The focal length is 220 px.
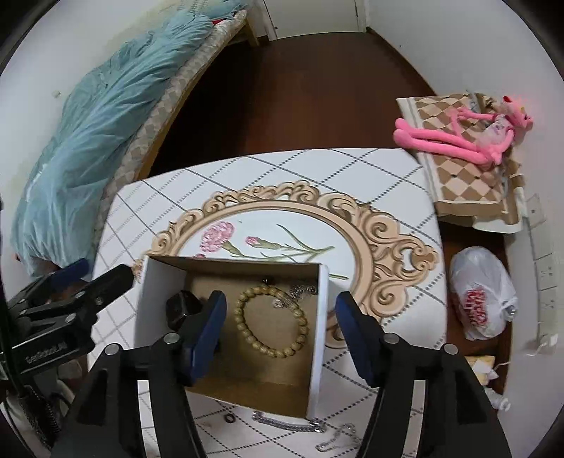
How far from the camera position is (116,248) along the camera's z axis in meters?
0.317

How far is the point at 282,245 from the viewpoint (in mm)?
243

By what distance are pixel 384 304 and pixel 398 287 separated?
22 millimetres

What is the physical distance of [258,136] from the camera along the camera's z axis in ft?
3.055

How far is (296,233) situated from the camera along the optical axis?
0.799 ft

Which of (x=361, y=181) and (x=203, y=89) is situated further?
(x=203, y=89)

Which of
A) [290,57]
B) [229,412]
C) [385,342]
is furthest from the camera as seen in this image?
[290,57]

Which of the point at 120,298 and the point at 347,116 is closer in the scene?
the point at 120,298

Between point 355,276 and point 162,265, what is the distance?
0.208 m

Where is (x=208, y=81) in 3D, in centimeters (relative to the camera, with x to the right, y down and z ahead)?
(-56.3, -123.7, 130.9)

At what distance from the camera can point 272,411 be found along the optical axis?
0.410 feet

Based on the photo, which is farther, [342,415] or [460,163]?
[460,163]

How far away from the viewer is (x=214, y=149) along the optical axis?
0.973 meters

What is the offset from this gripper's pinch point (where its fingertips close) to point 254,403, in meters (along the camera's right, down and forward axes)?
(-0.022, 0.094, 0.007)

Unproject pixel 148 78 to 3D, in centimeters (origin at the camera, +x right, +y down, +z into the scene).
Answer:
(-39.7, -48.7, 42.7)

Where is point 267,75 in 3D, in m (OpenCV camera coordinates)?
(-0.088, -1.085, 1.143)

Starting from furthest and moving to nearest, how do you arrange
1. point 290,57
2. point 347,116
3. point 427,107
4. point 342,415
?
point 290,57, point 347,116, point 427,107, point 342,415

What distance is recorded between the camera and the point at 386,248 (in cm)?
21.3

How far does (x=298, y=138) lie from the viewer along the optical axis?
0.876 m

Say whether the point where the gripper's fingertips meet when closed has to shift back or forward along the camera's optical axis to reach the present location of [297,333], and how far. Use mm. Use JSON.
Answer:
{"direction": "forward", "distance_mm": 75}

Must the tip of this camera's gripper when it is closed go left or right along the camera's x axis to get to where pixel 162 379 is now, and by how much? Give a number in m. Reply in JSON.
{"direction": "left", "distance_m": 0.037}

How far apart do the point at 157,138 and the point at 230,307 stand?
555 mm

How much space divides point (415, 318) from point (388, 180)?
16.3 centimetres

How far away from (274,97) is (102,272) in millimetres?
1156

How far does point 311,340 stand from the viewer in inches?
7.83

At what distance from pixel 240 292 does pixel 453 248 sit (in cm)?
70.7

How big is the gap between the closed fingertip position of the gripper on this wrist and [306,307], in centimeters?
9.0
